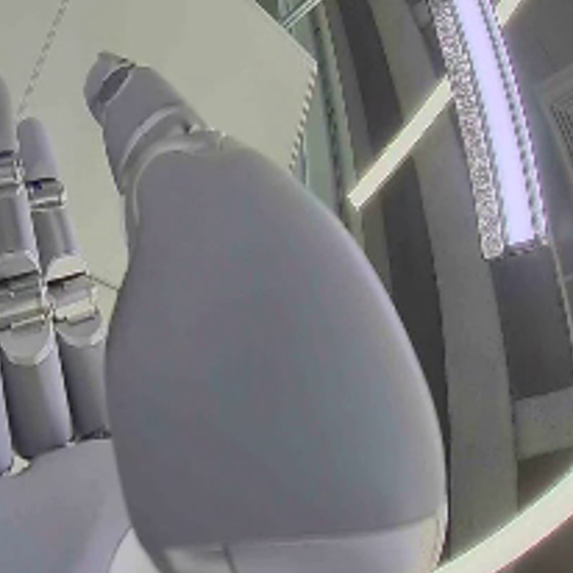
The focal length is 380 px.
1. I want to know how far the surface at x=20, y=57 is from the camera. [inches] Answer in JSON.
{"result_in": 32}
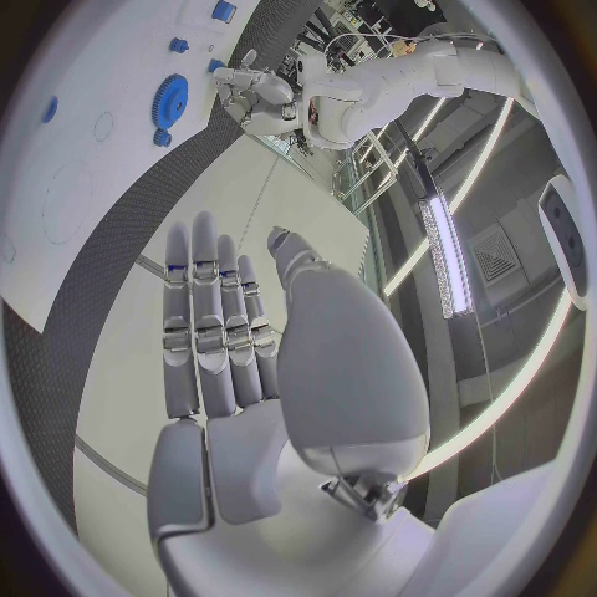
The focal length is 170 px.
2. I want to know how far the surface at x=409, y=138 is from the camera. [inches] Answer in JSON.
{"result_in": 18}
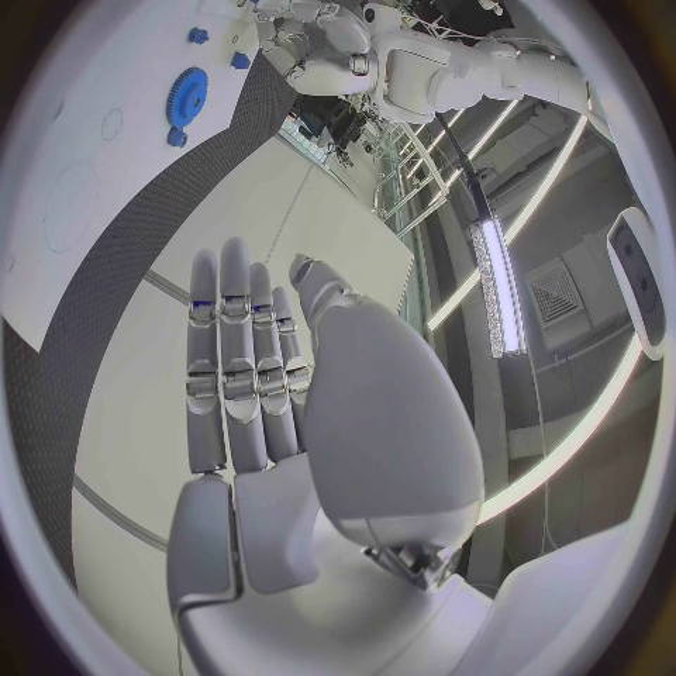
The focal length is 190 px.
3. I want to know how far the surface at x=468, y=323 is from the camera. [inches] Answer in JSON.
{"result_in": 77}
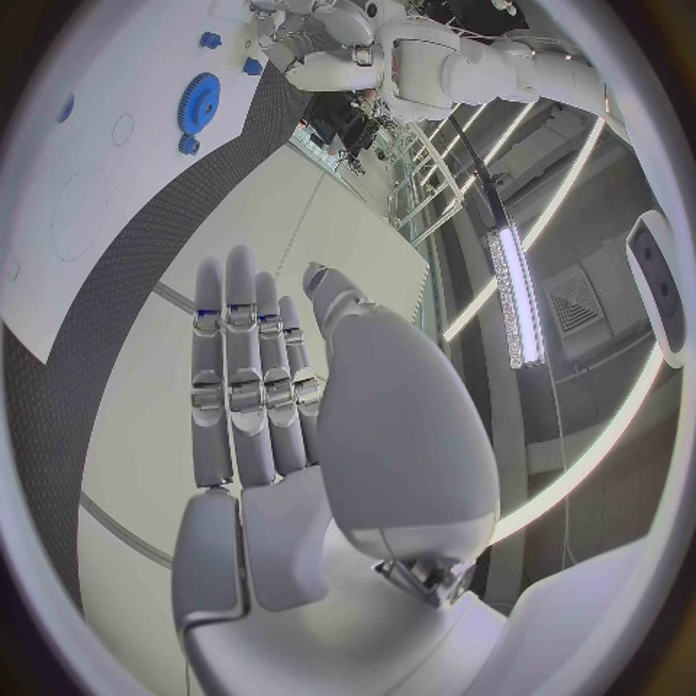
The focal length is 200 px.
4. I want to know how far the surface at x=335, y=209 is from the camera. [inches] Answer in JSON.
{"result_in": 44}
